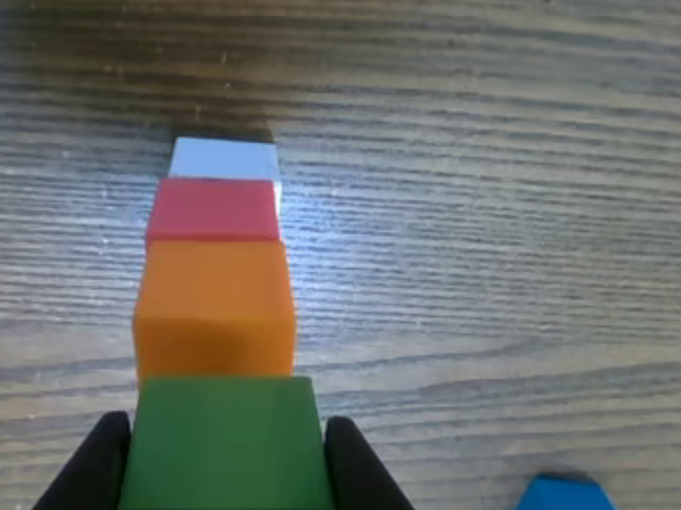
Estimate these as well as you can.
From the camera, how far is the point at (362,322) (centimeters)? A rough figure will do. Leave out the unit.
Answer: 20
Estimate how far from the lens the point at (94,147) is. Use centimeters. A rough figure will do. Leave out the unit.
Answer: 16
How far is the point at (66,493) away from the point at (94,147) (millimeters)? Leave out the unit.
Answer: 109
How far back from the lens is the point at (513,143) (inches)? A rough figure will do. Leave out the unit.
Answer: 7
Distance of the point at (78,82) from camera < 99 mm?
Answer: No.
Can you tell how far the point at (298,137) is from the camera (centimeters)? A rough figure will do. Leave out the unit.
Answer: 17
